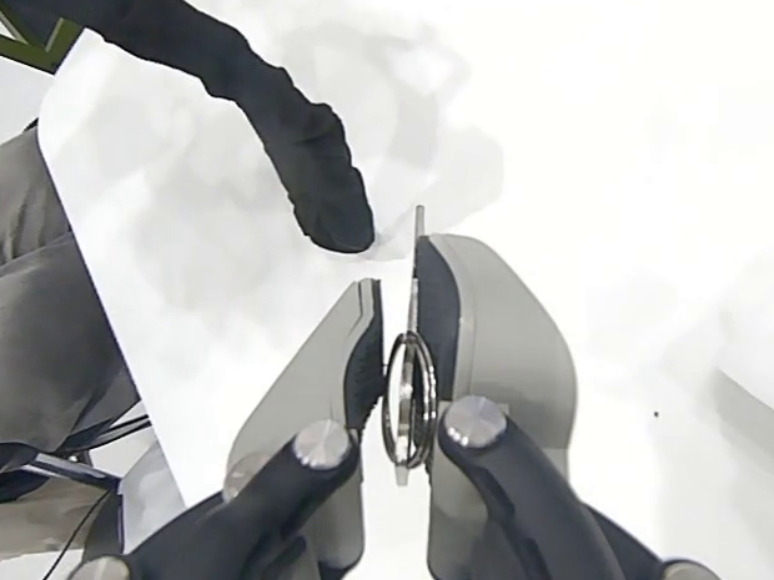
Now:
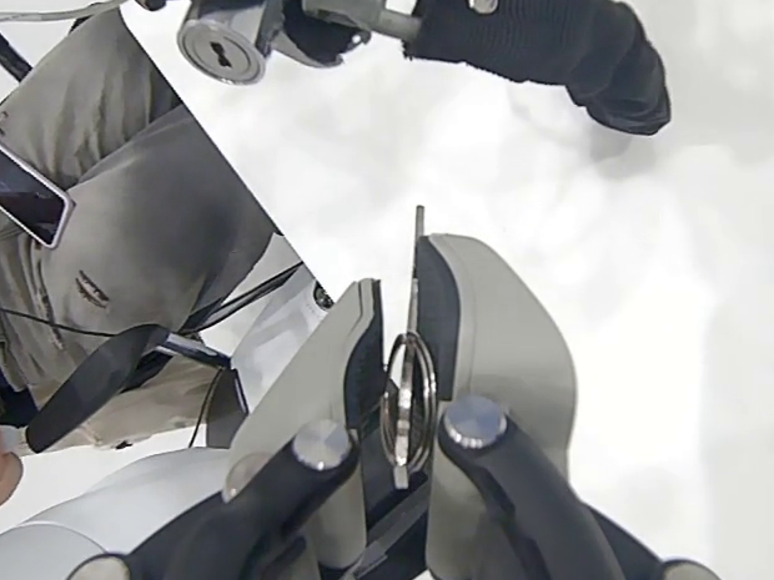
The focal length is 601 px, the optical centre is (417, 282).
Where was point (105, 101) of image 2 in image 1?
[26, 210]
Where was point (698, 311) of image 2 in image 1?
hidden
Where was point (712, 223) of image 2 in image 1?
hidden
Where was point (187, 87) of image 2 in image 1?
[77, 216]
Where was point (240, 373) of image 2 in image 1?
[125, 501]
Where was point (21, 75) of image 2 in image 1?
out of view
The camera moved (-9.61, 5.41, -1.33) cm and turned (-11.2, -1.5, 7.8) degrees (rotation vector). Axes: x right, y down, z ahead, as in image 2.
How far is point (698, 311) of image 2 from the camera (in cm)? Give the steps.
In image 1: hidden, so can't triangulate
Depth by eye: about 34.3 cm
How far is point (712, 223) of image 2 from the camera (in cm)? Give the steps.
In image 1: hidden, so can't triangulate
Depth by eye: about 33.2 cm
